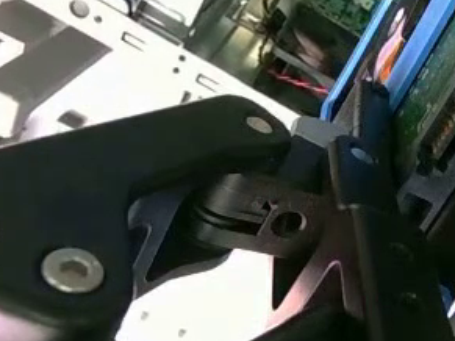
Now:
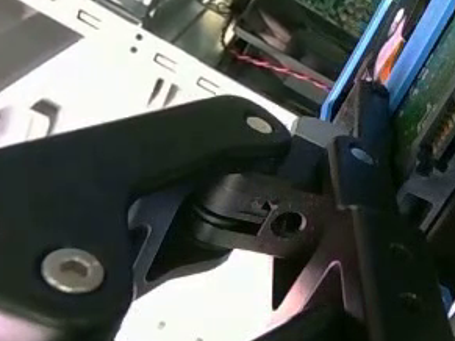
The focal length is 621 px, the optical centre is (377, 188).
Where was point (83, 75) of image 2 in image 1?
[110, 88]
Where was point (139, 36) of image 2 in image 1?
[182, 57]
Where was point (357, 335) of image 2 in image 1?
on the gripper
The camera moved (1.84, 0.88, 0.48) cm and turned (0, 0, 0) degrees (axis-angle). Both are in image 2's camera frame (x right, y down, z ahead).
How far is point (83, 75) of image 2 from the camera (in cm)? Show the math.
Same point in image 1: (110, 88)
Lens distortion: small
With the camera's turn undone = (110, 88) rotated by (0, 0, 0) degrees = (110, 88)
Parallax in x = 110 - 83 = 27 px
Pixels from centre = 110 - 377 = -267 px
Depth = (focal length * move right - pixels from centre * move ahead) / parallax = (621 * 1.84 - (-267) * 0.48) / 27 = (1142.64 - (-128.16)) / 27 = 1270.8 / 27 = 47.1 cm
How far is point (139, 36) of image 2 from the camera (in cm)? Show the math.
Same point in image 1: (182, 57)
Lens distortion: small
With the camera's turn undone = (182, 57) rotated by (0, 0, 0) degrees = (182, 57)
Parallax in x = 182 - 139 = 43 px
Pixels from centre = 182 - 377 = -195 px
Depth = (focal length * move right - pixels from centre * move ahead) / parallax = (621 * 1.84 - (-195) * 0.48) / 43 = (1142.64 - (-93.6)) / 43 = 1236.24 / 43 = 28.7 cm
